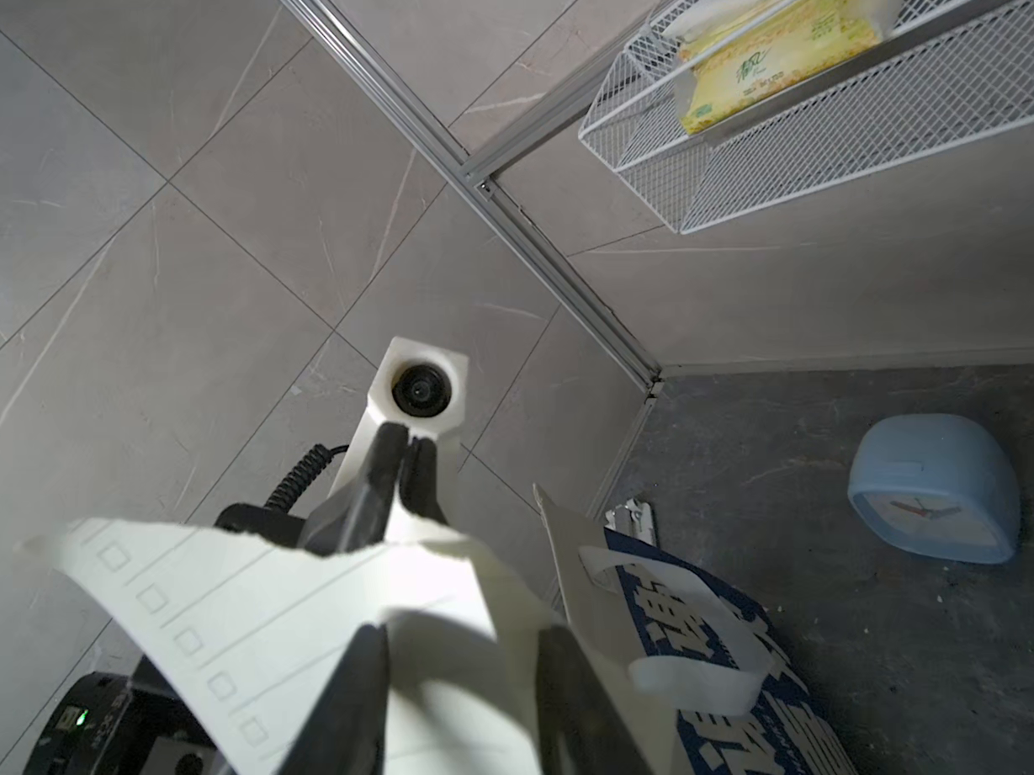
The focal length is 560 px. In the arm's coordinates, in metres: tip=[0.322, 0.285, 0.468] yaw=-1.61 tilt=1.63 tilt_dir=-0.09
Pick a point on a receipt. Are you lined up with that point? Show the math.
Receipt: at (250, 608)
Spot straight below the gripper: (472, 649)
Gap right in the image: about -0.019 m
Gap up in the image: about -0.002 m
Image right, in the arm's axes = (cos(yaw), sin(yaw)) = (cos(-1.61), sin(-1.61)) = (-0.039, -0.999)
Image up, in the arm's axes = (-sin(yaw), cos(yaw)) = (0.999, -0.039)
Move = gap right * image right + gap up * image up = -0.019 * (-0.039, -0.999) + (-0.002) * (0.999, -0.039) = (-0.001, 0.019) m
Goal = tip + move = (0.322, 0.285) + (-0.001, 0.019) = (0.321, 0.304) m
Distance to move = sqrt((-0.001)^2 + 0.019^2) = 0.019 m
Lined up (within 0.02 m)? 0.019 < 0.02, so yes
